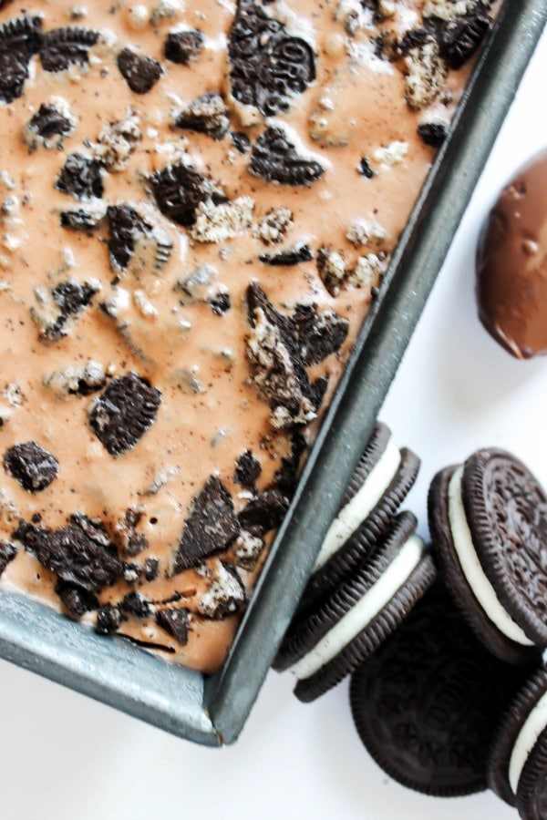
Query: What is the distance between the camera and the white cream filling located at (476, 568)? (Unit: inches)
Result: 11.8
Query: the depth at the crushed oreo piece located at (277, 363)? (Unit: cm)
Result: 26.9
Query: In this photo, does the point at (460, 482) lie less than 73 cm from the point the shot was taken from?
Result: yep
